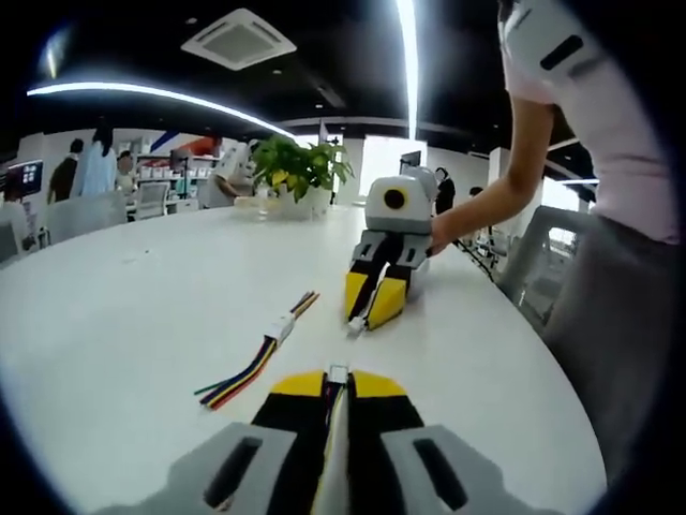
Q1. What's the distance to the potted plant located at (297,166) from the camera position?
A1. Its depth is about 0.682 m.

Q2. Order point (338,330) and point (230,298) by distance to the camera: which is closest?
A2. point (338,330)

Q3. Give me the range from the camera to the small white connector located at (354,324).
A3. Depth: 0.173 m.

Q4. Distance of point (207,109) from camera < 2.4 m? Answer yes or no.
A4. No

